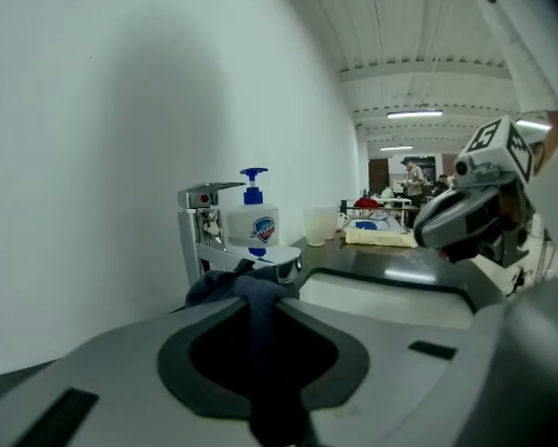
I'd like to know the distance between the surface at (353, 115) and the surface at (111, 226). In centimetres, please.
It comes to 473.4 cm.

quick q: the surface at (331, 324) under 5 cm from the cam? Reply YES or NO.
NO

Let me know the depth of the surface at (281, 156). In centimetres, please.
Depth: 49.3 cm.

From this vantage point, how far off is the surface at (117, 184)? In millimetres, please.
Close to 141 mm.

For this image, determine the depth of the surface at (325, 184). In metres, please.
Maybe 0.956 m.

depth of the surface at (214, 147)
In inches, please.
It's about 10.8 in away.

